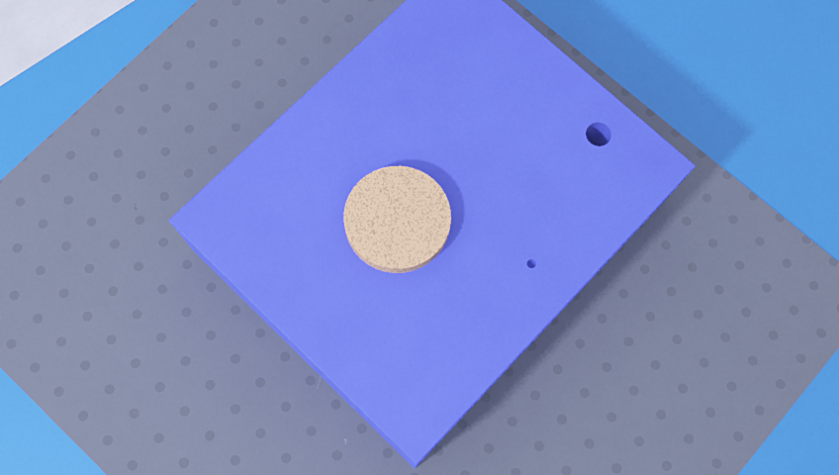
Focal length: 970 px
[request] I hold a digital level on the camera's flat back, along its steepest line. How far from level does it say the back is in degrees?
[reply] 15 degrees
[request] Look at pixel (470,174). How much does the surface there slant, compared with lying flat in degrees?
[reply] 0 degrees
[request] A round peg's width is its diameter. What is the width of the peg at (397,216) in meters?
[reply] 0.05 metres
